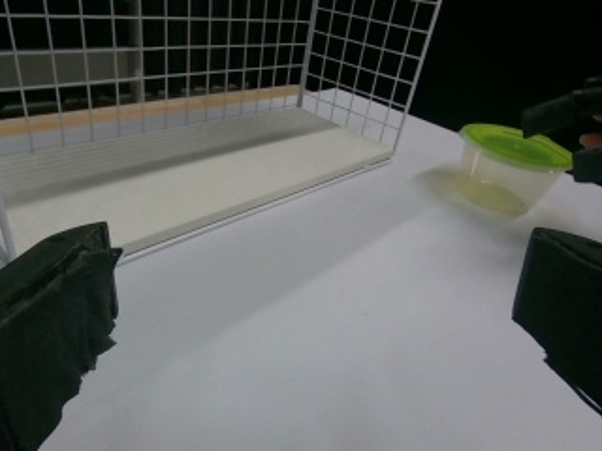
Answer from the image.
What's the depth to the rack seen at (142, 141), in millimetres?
The rack seen at (142, 141) sits about 381 millimetres away.
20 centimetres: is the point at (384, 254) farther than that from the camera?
yes
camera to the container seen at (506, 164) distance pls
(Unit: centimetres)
It's roughly 38.9 centimetres from the lens.
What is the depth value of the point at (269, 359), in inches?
Around 8.6 inches.
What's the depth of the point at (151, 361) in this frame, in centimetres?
20.4 centimetres from the camera.
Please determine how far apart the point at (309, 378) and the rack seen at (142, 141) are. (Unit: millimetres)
It's about 279 millimetres.
